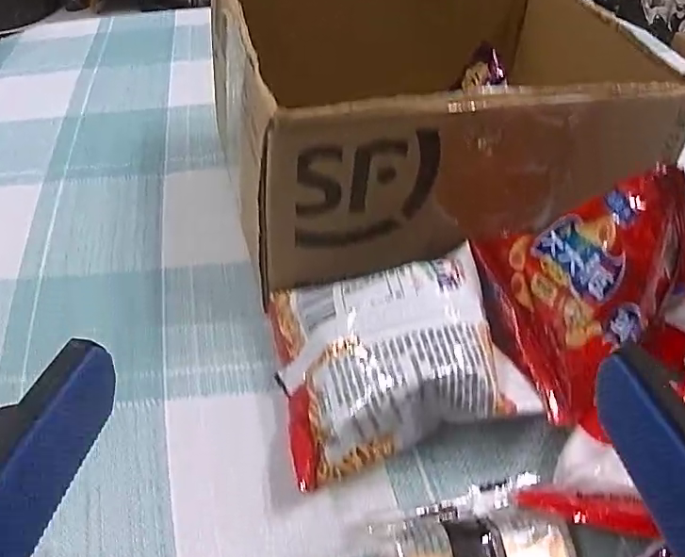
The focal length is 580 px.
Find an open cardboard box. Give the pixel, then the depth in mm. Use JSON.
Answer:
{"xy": [372, 192], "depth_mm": 212}

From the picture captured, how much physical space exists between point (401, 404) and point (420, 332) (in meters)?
0.025

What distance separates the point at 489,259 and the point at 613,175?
0.245ft

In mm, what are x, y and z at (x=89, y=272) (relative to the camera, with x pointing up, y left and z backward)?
(-1, 123, -266)

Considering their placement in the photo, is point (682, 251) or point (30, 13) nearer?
point (682, 251)

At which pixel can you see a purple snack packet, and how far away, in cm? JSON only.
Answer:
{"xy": [482, 72], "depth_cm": 27.3}

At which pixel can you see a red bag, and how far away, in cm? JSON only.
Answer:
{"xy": [589, 286], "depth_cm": 18.8}

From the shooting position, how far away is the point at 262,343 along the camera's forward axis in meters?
0.248

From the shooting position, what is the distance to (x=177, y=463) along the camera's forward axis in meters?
0.205

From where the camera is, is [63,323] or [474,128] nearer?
[474,128]

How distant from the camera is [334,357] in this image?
7.83 inches

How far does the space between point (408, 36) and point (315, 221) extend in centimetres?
17.8

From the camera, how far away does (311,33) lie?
315 mm

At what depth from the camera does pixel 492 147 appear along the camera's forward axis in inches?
8.26

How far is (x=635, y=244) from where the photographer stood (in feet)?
0.587

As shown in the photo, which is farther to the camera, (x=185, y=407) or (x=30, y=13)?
(x=30, y=13)

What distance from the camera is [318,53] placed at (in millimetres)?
326

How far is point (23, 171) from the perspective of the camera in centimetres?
31.7

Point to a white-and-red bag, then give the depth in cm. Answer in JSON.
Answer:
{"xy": [391, 362], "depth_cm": 19.0}

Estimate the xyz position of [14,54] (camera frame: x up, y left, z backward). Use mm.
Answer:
(188, 297, -431)

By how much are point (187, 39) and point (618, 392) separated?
46.2 cm
